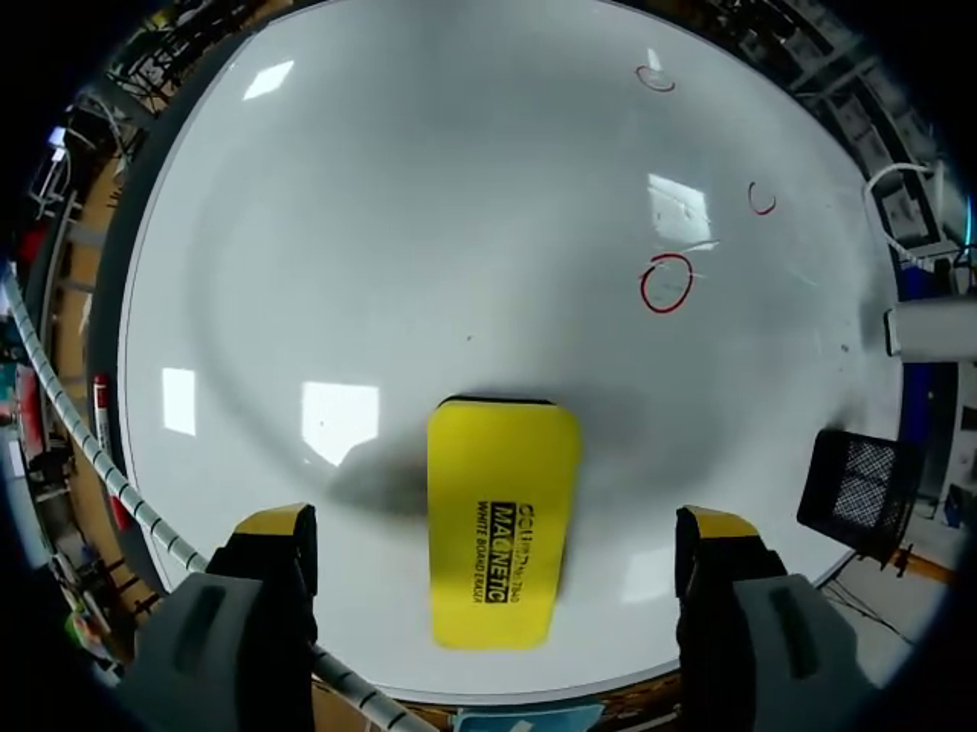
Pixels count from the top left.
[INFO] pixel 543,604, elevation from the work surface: 26 millimetres
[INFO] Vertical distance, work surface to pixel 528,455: 25 millimetres
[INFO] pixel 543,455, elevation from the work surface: 25 millimetres
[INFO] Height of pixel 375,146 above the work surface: 0 millimetres
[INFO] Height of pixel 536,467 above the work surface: 25 millimetres
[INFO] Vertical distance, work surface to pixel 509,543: 26 millimetres
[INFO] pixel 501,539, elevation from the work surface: 26 millimetres
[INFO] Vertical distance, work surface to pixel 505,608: 26 millimetres
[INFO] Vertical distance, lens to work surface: 125 millimetres
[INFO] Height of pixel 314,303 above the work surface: 0 millimetres
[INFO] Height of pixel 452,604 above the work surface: 26 millimetres
